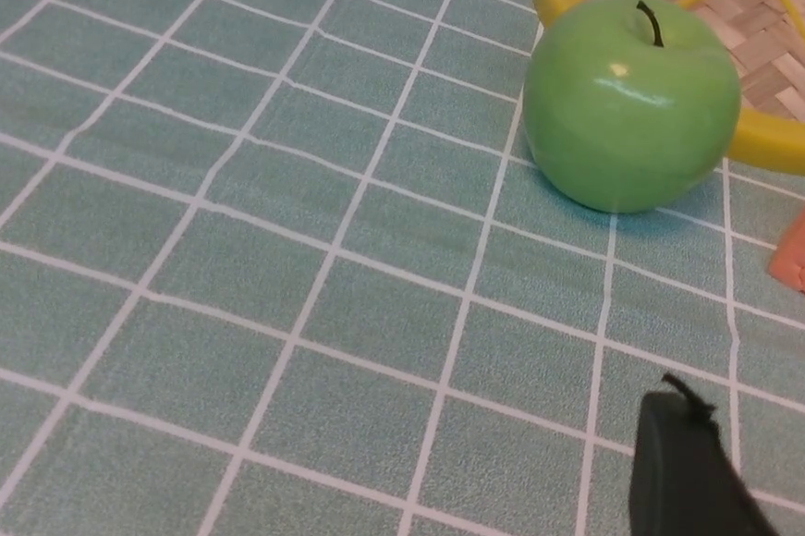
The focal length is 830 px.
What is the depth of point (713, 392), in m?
0.282
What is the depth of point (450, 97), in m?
0.355
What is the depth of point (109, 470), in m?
0.213
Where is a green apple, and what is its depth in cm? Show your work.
Position in the image: (632, 84)
Edge pixels: (525, 84), (735, 124)
Size in pixels = sqrt((735 - 525)**2 + (124 - 84)**2) = 214 px
Real size ~ 7.7 cm
Depth = focal length * real size / size in pixels = 830 * 7.7 / 214 = 29.9 cm
